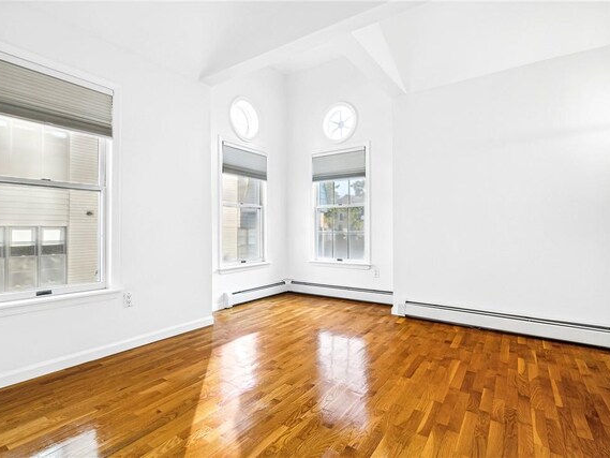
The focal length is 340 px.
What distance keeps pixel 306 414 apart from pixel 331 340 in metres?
1.40

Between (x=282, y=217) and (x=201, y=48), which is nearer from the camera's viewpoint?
(x=201, y=48)

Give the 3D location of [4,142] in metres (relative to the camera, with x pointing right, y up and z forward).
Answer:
(-2.22, 0.64, 2.42)

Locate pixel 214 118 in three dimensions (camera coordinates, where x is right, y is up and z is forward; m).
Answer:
(-1.25, 1.53, 4.61)

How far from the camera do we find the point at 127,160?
308 cm

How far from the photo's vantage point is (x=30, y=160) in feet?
8.40

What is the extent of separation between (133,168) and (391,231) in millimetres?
3491

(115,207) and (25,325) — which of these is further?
(115,207)

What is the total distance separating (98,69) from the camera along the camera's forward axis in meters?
2.88

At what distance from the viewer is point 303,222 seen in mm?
5775

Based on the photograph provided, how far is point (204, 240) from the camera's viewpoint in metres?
3.83

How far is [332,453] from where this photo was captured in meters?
1.67

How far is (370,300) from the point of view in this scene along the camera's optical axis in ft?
16.8

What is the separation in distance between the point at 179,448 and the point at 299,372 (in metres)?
1.10

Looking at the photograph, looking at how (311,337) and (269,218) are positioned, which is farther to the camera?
(269,218)

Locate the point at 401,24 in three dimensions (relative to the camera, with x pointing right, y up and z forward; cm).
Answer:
(103, 219, 363)

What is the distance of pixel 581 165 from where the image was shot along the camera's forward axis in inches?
136

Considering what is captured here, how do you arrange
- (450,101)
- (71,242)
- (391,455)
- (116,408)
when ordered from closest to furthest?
(391,455), (116,408), (71,242), (450,101)

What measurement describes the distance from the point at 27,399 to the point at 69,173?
172 cm

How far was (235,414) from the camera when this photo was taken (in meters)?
2.01

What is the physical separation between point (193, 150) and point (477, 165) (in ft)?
10.7

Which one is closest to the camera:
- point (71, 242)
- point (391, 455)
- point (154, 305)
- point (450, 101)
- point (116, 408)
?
point (391, 455)

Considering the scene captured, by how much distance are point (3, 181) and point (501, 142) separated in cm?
468
